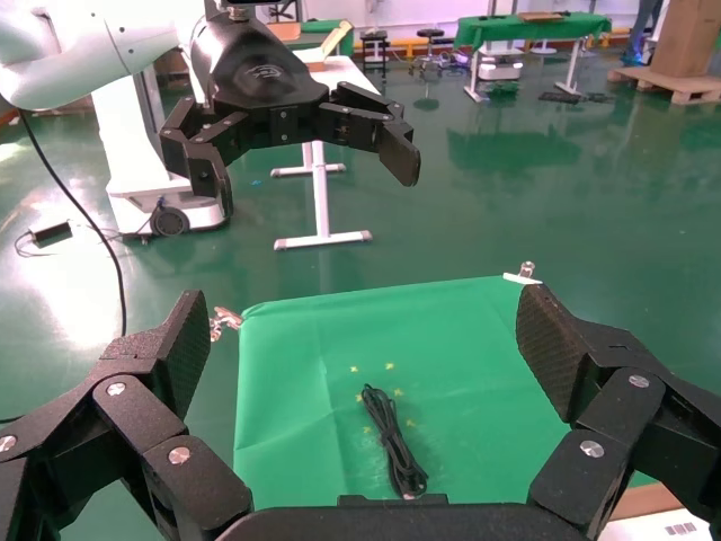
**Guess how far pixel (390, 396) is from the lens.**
About 76.6 centimeters.

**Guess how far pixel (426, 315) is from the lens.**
About 94.0 centimeters.

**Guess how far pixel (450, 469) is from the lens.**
About 65.4 centimeters.

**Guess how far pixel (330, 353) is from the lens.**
About 84.8 centimeters.

